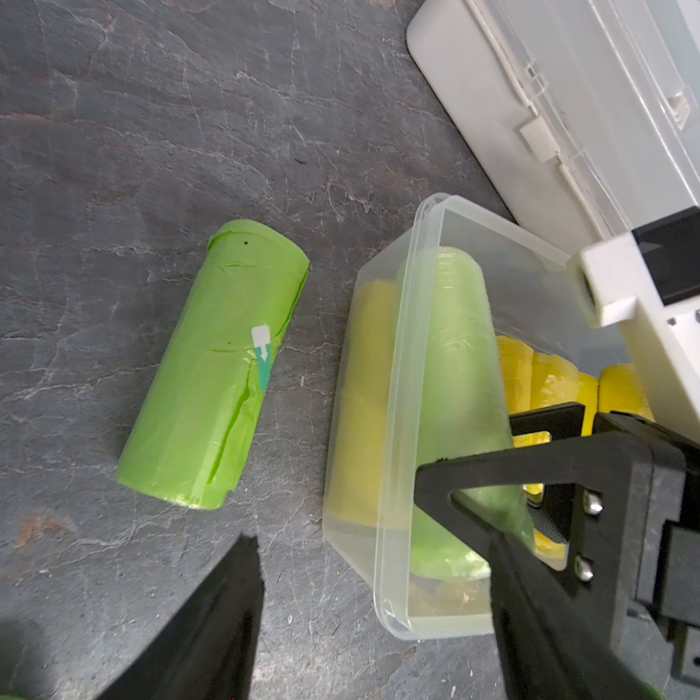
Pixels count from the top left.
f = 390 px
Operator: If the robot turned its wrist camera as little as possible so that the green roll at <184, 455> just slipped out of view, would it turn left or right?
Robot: right
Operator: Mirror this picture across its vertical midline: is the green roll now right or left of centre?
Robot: right
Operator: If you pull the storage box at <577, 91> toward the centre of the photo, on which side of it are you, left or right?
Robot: left
